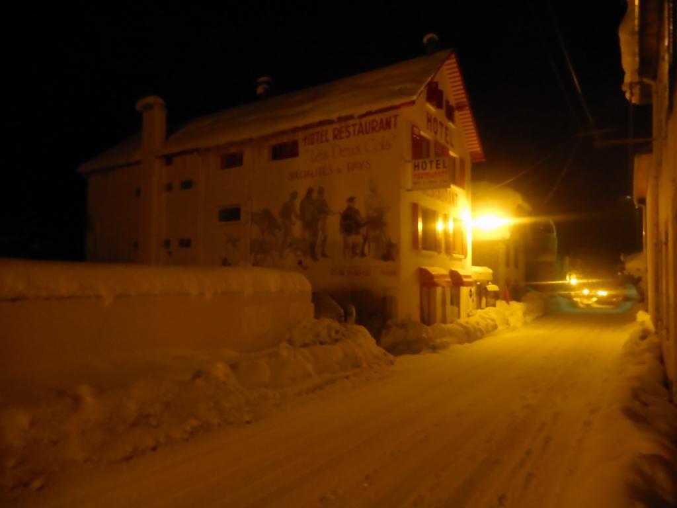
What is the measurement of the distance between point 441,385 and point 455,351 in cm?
524

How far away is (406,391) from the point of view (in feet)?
28.7

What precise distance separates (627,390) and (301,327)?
637cm

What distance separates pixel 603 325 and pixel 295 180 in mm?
14412

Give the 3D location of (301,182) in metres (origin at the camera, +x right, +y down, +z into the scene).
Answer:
(-1.26, -2.44, 17.98)

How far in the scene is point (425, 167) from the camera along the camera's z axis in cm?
1566

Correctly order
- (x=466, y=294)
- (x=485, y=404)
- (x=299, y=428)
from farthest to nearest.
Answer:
1. (x=466, y=294)
2. (x=485, y=404)
3. (x=299, y=428)

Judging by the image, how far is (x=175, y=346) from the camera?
8.23 meters

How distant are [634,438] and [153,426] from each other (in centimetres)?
502

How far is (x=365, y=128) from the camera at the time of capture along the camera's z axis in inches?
662

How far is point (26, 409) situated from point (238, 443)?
7.09 feet

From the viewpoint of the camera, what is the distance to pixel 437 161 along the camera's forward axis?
1542 centimetres

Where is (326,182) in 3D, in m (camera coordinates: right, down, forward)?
(-0.41, -2.37, 17.44)

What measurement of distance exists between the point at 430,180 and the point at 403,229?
169cm

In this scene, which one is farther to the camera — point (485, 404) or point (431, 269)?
point (431, 269)

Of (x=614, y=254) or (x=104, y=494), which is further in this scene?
(x=614, y=254)

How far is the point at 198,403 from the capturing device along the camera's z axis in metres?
6.50

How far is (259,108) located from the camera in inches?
883

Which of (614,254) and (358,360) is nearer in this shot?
(358,360)

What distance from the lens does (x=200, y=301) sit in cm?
886

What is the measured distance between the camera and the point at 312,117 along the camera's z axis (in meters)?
17.3

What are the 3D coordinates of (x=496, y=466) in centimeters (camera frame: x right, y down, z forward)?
(156, 211, 518)

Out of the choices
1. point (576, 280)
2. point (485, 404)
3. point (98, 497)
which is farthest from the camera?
point (576, 280)
